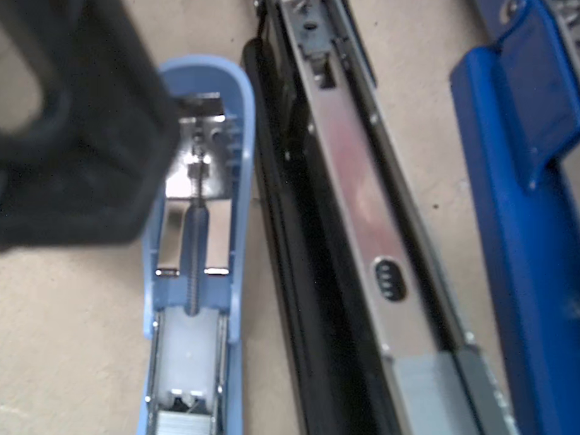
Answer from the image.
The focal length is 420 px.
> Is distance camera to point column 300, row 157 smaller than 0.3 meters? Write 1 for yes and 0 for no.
1
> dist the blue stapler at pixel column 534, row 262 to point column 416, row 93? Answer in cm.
about 6.1 centimeters
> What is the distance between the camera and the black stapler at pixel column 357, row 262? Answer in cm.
about 9.3 centimeters
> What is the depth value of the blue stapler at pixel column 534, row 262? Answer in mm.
about 119 millimeters
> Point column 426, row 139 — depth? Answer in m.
about 0.146 meters
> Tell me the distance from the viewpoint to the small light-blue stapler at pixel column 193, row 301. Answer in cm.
about 9.5 centimeters
